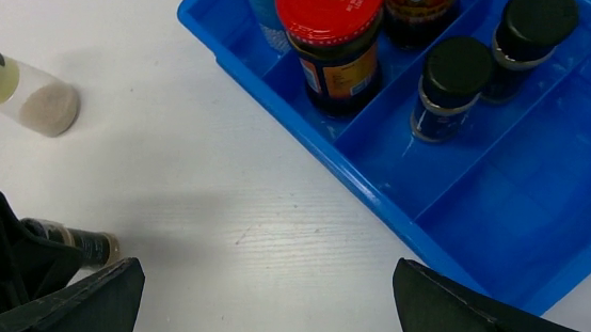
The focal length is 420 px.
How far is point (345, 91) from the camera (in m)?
0.322
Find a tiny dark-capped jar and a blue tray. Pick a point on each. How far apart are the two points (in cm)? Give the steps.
Tiny dark-capped jar: at (459, 64), depth ≈ 25.5 cm
Blue tray: at (501, 207), depth ≈ 33.4 cm
Gap in the image plane ≈ 11.3 cm
Depth gap = 33.4 − 25.5 = 7.9 cm
Total distance = √(gap in the image plane² + depth gap²) = √(11.3² + 7.9²) = 13.8 cm
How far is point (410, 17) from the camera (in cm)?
32.2
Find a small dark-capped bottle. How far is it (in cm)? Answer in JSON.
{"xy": [99, 248], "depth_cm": 39.0}
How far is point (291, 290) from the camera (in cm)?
36.8
